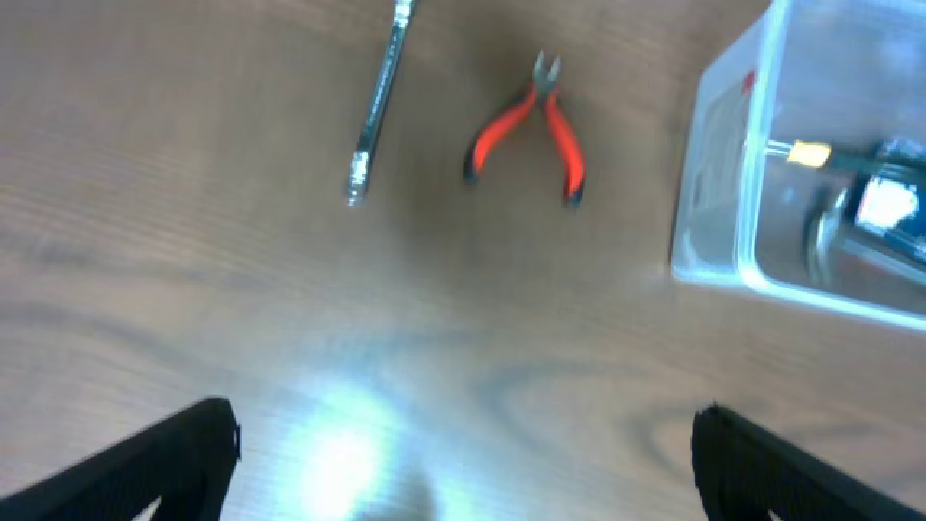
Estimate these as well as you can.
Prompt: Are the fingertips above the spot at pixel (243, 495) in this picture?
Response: yes

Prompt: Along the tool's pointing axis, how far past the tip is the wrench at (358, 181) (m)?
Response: 0.241 meters

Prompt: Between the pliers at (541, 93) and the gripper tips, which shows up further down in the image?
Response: the gripper tips

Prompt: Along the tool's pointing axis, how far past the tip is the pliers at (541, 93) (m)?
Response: 0.289 meters

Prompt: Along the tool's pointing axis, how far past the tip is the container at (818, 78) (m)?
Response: 0.311 meters

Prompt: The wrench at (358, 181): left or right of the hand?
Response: left

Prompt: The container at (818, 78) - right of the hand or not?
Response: yes

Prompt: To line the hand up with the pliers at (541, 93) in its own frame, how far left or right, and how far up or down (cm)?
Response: 5.5 centimeters right and 3.2 centimeters up

